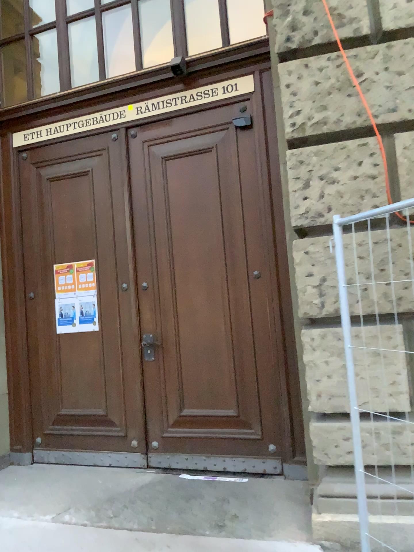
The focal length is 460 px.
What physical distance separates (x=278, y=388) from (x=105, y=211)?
6.59 feet

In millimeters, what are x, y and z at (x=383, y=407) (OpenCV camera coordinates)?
(920, 712, 2371)

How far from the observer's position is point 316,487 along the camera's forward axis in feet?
8.09

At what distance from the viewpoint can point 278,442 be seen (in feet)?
10.8

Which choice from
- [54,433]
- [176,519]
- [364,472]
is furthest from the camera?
[54,433]

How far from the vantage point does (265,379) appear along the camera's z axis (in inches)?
132

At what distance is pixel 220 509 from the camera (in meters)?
2.82

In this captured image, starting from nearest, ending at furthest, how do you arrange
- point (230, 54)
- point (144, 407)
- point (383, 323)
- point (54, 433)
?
1. point (383, 323)
2. point (230, 54)
3. point (144, 407)
4. point (54, 433)

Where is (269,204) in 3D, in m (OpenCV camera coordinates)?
(0.47, -0.48, 3.39)

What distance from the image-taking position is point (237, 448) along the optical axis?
11.2 feet

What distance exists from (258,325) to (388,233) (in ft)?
4.77

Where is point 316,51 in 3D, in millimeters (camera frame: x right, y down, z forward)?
(625, -1231, 2584)

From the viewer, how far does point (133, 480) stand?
132 inches

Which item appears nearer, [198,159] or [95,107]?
[198,159]

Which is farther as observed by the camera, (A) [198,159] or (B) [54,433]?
(B) [54,433]

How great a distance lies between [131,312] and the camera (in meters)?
3.75

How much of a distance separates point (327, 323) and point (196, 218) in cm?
152

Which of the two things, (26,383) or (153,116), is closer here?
(153,116)

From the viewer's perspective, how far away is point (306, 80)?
258cm

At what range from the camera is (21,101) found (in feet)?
14.0

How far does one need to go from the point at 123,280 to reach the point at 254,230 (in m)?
1.17

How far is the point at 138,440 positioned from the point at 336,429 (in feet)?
6.03

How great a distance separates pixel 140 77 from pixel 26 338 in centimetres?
246
